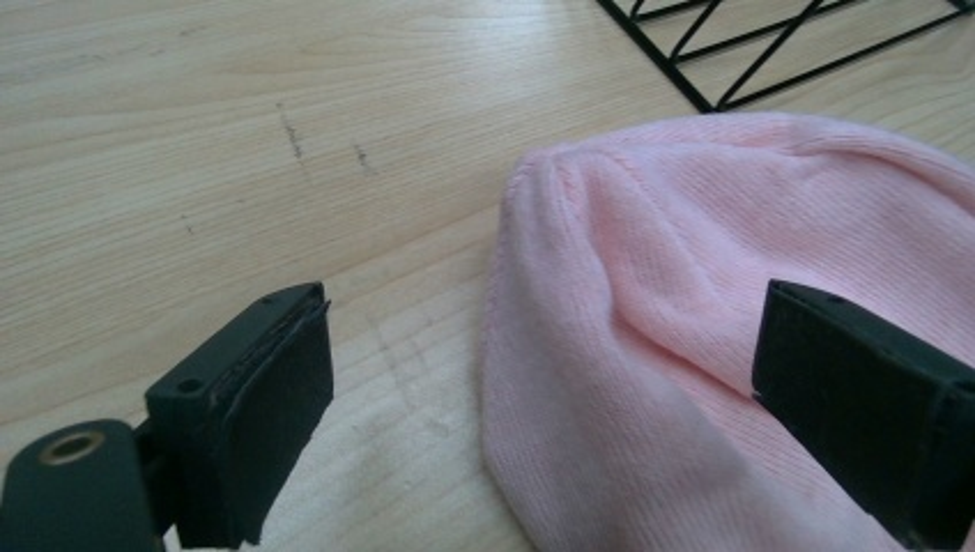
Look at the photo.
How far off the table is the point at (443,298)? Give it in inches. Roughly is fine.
It's 0 in up.

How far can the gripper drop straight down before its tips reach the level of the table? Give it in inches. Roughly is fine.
The drop is 2 in.

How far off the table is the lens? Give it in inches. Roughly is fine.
The camera is at 6 in.

